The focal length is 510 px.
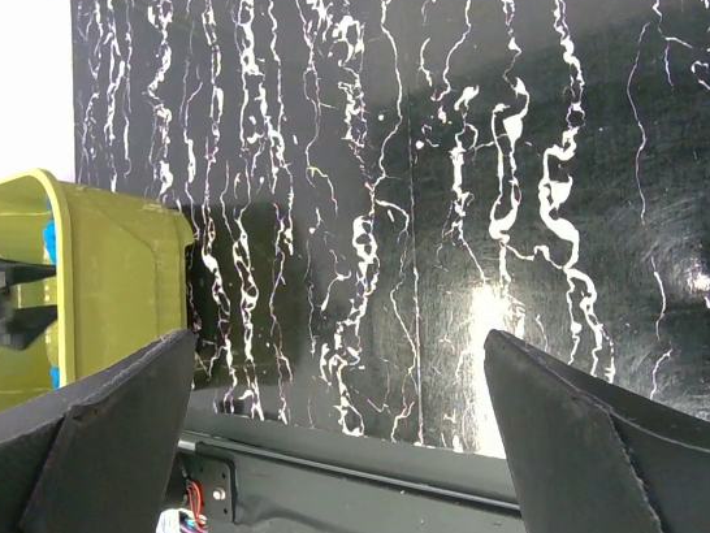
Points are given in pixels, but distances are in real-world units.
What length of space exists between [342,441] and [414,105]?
314 mm

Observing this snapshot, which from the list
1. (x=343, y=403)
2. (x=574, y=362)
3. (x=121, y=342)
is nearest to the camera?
(x=574, y=362)

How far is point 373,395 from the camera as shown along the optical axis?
45.9 cm

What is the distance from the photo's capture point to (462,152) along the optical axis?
413 millimetres

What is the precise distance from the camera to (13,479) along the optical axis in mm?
67

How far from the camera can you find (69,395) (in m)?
0.09

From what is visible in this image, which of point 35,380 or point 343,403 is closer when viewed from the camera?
point 343,403

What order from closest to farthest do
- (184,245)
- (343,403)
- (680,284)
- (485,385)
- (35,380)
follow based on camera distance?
(680,284), (485,385), (343,403), (184,245), (35,380)

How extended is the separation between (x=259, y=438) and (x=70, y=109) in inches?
23.72

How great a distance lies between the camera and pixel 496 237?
396mm

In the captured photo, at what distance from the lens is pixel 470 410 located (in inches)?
16.03

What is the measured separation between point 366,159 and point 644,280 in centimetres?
24.6

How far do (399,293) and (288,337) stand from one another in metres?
0.14

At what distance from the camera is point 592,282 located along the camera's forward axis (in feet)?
1.17

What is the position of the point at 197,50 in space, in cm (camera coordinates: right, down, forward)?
(-18.9, -25.9, 60.8)

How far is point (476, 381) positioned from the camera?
0.40 metres

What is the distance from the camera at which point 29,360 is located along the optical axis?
736 mm

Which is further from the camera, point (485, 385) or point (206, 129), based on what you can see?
point (206, 129)

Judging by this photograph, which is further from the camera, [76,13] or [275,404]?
[76,13]

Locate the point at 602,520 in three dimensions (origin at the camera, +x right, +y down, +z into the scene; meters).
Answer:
(0.041, 0.042, 0.084)

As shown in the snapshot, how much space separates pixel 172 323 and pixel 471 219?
35.5cm

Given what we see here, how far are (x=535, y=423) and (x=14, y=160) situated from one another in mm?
875

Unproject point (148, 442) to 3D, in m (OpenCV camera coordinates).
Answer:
(-0.047, 0.040, 0.113)
